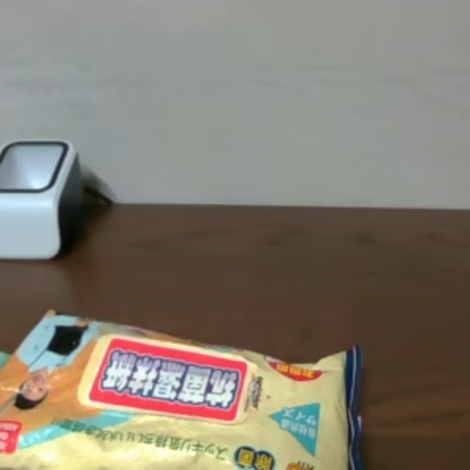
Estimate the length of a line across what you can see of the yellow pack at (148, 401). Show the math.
Physical size ≈ 19.8 cm
Edges: (7, 365), (358, 455)
Size in pixels = √((358 - 7)² + (455 - 365)²) = 362 px
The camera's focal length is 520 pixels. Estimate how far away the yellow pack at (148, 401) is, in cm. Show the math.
Distance = focal length × physical size / size in pixels = 520 × 19.8 / 362 = 28.4 cm
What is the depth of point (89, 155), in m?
0.586
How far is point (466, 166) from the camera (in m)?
0.553
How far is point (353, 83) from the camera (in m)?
0.519
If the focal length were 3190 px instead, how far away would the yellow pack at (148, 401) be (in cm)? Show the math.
Distance = focal length × physical size / size in pixels = 3190 × 19.8 / 362 = 174.5 cm
